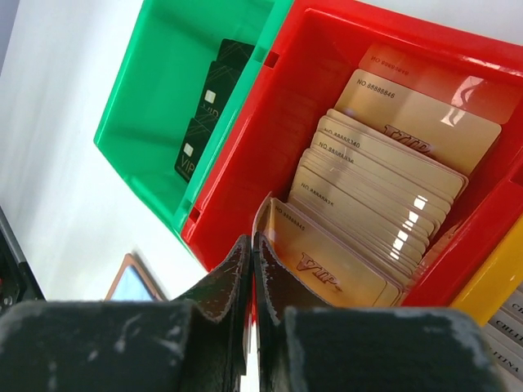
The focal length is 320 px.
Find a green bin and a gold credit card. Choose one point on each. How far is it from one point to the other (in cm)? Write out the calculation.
Green bin: at (178, 34), depth: about 23.2 cm
Gold credit card: at (454, 136), depth: about 16.1 cm
Gap in the image plane: about 18.1 cm
Depth gap = 23.2 - 16.1 = 7.1 cm
Distance = sqrt(gap in the image plane^2 + depth gap^2) = sqrt(18.1^2 + 7.1^2) = 19.4 cm
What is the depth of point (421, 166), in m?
0.164
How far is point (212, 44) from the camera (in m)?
0.252
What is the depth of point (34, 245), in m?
0.477
